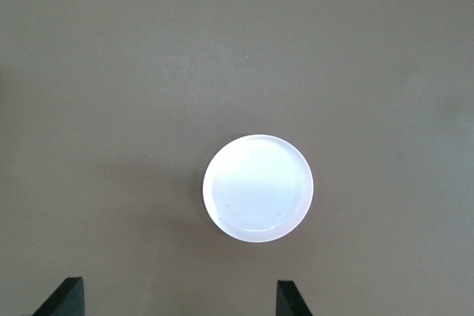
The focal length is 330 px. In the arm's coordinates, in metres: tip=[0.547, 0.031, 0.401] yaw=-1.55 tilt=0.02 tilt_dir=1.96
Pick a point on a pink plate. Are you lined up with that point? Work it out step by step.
Pink plate: at (258, 187)
Where the gripper would land: (200, 173)
Error right in the image: about 0.100 m
Error up in the image: about -0.025 m
Image right, in the arm's axes = (cos(yaw), sin(yaw)) = (cos(-1.55), sin(-1.55)) = (0.021, -1.000)
Image up, in the arm's axes = (-sin(yaw), cos(yaw)) = (1.000, 0.021)
Move = error right * image right + error up * image up = 0.100 * (0.021, -1.000) + (-0.025) * (1.000, 0.021) = (-0.023, -0.101) m
Goal = tip + move = (0.547, 0.031) + (-0.023, -0.101) = (0.524, -0.070) m
Length of the move = sqrt((-0.023)^2 + (-0.101)^2) = 0.104 m
Lined up (within 0.02 m)? 0.104 >= 0.02, so no
